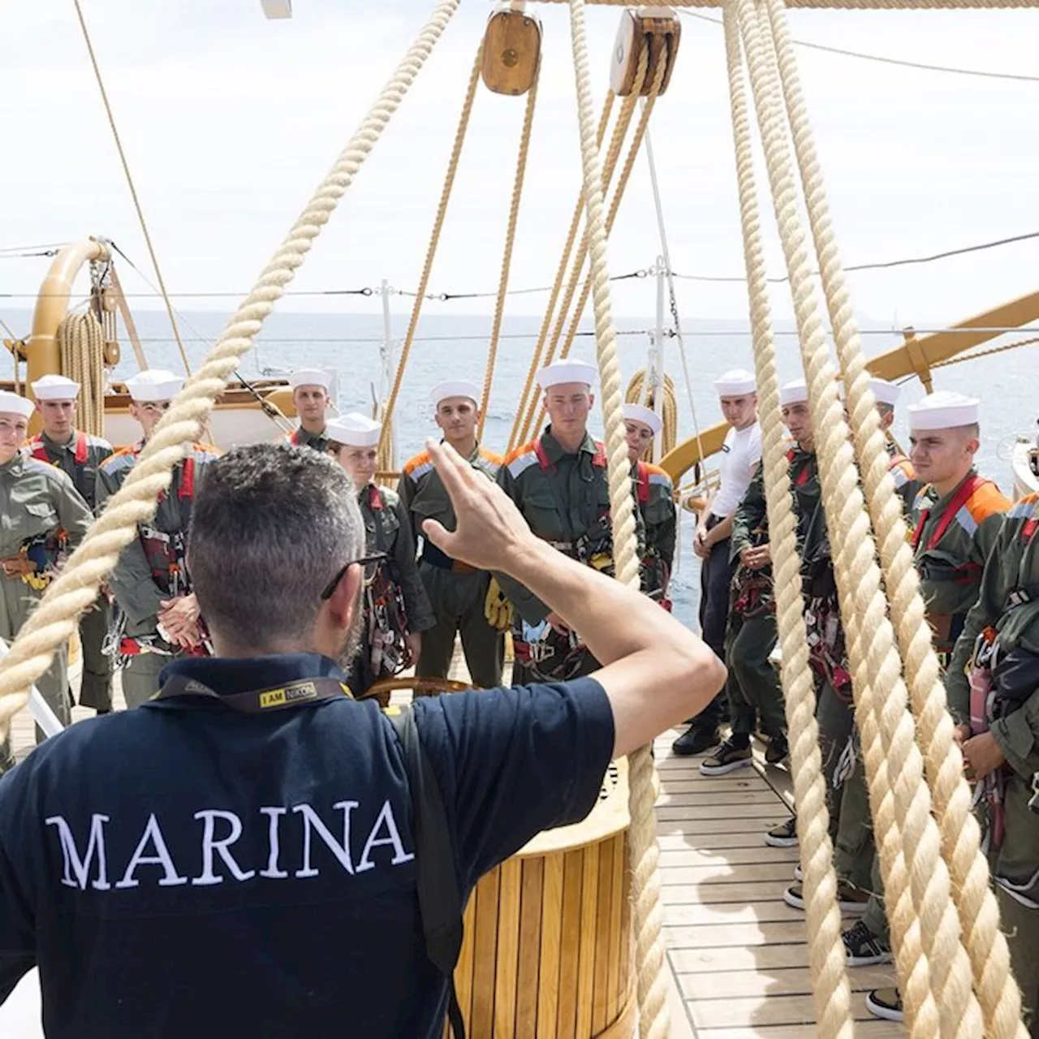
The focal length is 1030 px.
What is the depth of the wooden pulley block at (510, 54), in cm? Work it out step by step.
Edges: (514, 0), (507, 96)
Actual size: about 29.3 cm
Apparent size = sqrt((514 - 507)^2 + (96 - 0)^2) = 96 px
Distance = focal length * actual size / apparent size = 1030 * 29.3 / 96 = 314.4 cm
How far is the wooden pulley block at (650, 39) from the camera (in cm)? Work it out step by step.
Edges: (645, 9), (645, 96)
Actual size: about 24.9 cm
Apparent size = 96 - 9 = 87 px
Distance = focal length * actual size / apparent size = 1030 * 24.9 / 87 = 294.8 cm
